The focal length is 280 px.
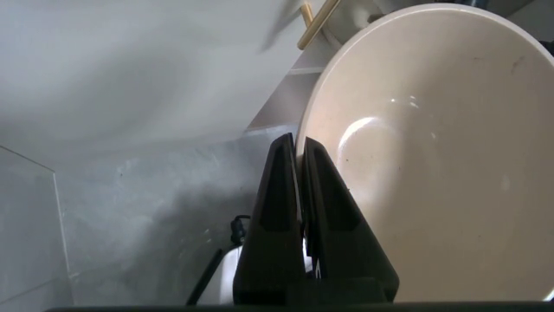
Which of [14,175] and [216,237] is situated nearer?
[14,175]

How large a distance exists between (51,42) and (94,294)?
62.0 cm

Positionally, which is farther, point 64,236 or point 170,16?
point 64,236

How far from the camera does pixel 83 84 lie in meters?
0.292

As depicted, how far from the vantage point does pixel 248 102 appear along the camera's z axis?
49.0cm

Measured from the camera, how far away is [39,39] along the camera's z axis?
21.3 centimetres

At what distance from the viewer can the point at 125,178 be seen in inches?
27.82

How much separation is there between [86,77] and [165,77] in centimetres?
7.9

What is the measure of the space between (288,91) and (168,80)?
0.560 metres

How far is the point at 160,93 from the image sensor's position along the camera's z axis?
1.194 ft

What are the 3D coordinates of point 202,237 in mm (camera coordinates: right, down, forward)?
(-198, 202, 748)

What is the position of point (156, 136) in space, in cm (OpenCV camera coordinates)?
(-23.1, -4.7, 54.0)

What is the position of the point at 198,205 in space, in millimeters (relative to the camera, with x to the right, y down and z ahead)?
(-211, 121, 761)

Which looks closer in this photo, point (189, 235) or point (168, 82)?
point (168, 82)

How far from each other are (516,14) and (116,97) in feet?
2.113

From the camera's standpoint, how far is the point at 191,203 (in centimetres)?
75.6

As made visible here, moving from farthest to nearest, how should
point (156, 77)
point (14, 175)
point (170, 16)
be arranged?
point (14, 175), point (156, 77), point (170, 16)

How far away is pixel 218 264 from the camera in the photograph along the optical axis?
52.8 cm

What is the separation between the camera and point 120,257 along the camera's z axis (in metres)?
0.669

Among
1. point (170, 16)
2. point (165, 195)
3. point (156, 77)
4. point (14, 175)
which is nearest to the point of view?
point (170, 16)

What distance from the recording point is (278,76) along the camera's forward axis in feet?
1.361

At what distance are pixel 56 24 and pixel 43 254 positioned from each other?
0.513 metres

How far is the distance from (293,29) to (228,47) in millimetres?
71
